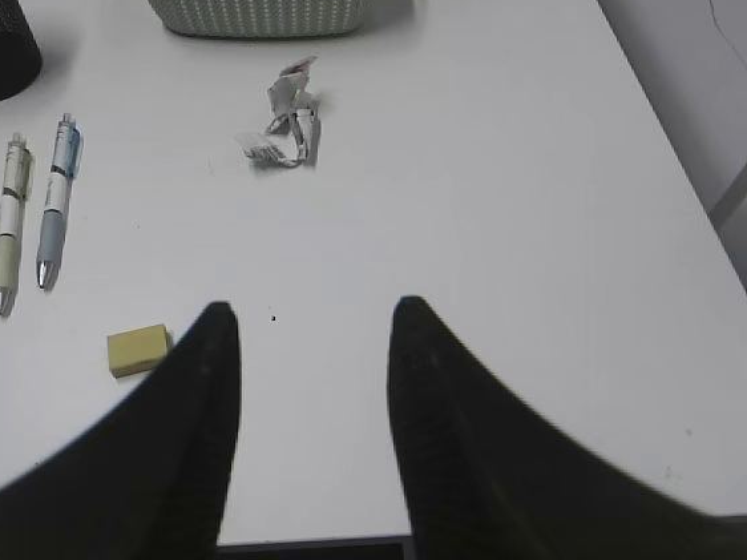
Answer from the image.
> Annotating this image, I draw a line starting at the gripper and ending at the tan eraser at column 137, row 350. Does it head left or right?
left
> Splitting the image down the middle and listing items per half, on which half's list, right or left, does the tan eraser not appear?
right
